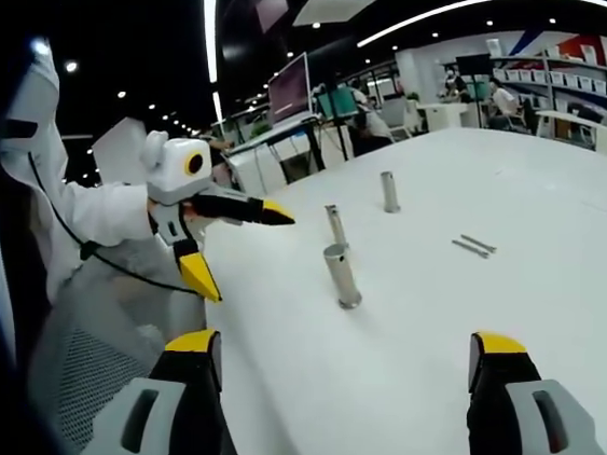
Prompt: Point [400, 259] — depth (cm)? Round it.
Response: approx. 25 centimetres

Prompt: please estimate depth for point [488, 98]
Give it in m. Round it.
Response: approx. 2.62 metres

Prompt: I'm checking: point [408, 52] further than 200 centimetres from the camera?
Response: yes

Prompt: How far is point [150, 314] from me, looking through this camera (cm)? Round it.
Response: approx. 24 centimetres

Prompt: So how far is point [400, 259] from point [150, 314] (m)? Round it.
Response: approx. 0.33 metres

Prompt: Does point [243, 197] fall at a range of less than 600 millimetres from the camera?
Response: yes

